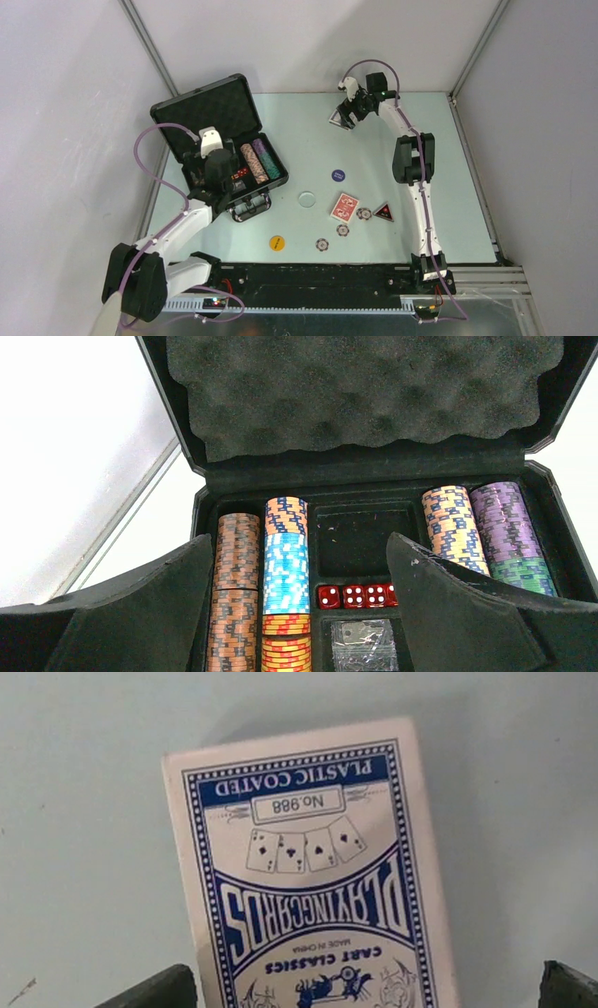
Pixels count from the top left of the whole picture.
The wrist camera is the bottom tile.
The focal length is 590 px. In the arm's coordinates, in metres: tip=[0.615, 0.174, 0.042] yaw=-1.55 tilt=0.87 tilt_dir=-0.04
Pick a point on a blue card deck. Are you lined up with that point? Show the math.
Blue card deck: pixel (311, 904)
Going straight down, the gripper lands at: (365, 970)
Error right in the picture: about -0.015 m
Error up in the picture: about 0.017 m
Picture right, in the arm's axes = (cos(yaw), sin(yaw)) = (cos(-1.55), sin(-1.55)) = (0.021, -1.000)
Picture up, in the arm's axes = (-sin(yaw), cos(yaw)) = (1.000, 0.021)
Move = error right * picture right + error up * picture up = -0.015 * (0.021, -1.000) + 0.017 * (1.000, 0.021) = (0.017, 0.015) m
Goal = tip + move = (0.615, 0.174) + (0.017, 0.015) = (0.632, 0.189) m
Distance to move = sqrt(0.017^2 + 0.015^2) = 0.023 m
Lined up (within 0.02 m)? 0.023 >= 0.02, so no
